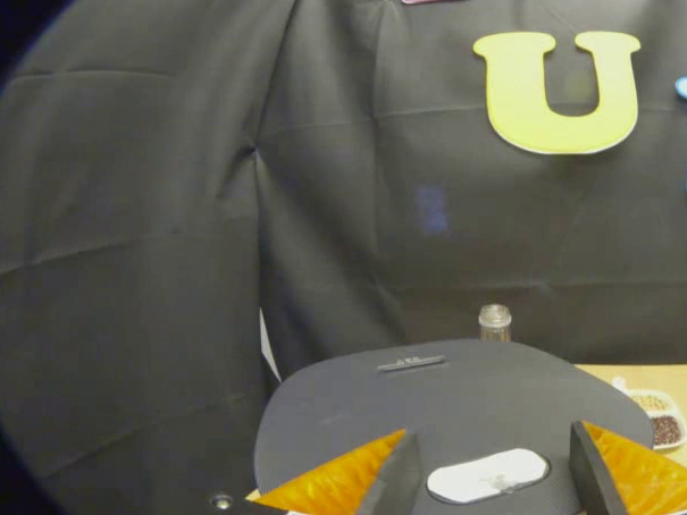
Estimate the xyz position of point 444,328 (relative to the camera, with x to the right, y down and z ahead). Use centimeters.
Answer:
(21.5, 17.7, 75.5)

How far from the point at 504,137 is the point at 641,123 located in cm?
28.8

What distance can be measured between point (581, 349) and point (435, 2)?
1003mm

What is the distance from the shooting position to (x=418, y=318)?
78.1 centimetres

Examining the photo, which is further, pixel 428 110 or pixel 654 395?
pixel 428 110

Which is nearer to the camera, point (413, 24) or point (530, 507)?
point (530, 507)

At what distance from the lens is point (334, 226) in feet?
2.778

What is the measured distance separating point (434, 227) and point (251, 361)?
0.573m

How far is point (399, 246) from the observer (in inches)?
30.50

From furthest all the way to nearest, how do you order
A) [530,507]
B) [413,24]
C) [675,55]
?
[413,24]
[675,55]
[530,507]

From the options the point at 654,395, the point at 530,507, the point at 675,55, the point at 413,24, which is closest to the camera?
the point at 530,507

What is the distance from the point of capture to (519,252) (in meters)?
0.646

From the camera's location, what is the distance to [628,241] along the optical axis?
533mm

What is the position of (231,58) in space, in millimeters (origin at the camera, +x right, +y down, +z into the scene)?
(-359, -558, 789)

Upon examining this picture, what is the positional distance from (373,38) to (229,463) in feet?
3.982

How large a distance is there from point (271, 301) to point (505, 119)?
757mm

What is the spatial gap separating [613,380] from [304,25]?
1.227m

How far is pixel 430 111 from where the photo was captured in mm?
699

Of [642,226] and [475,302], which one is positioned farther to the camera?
[475,302]

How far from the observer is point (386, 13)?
0.734 metres

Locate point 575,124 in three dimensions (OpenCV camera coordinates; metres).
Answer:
(0.417, -0.305, 0.547)

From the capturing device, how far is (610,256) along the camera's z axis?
0.556m

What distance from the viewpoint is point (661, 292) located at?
50.8 centimetres
